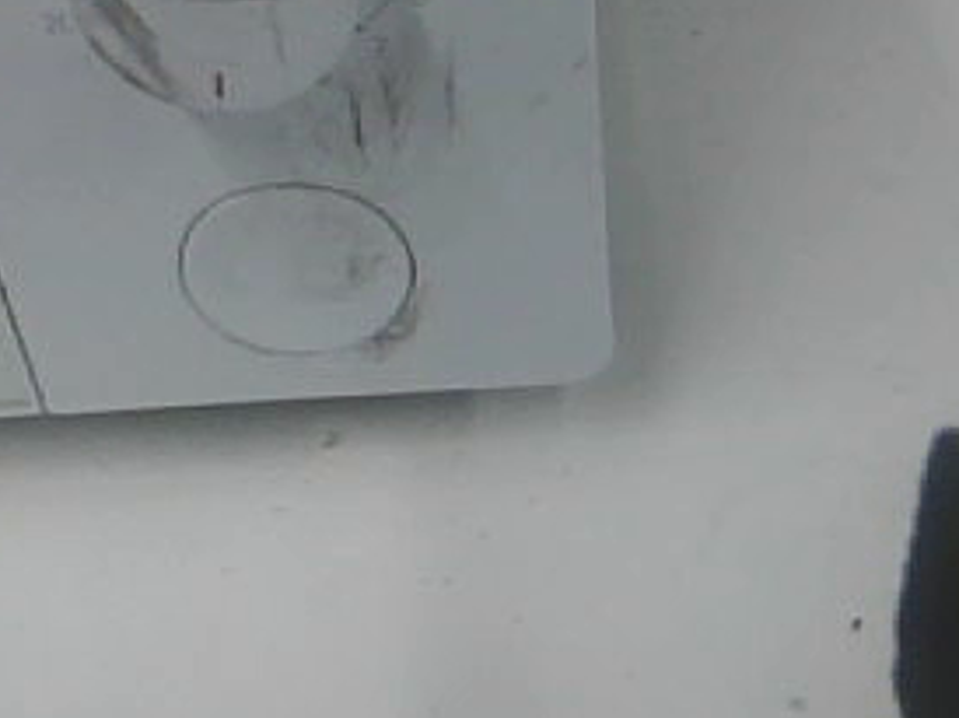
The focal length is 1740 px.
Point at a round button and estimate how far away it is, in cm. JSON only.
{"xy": [295, 271], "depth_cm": 26.1}
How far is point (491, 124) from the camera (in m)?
0.242
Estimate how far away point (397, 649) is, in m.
0.261
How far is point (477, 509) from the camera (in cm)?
28.0
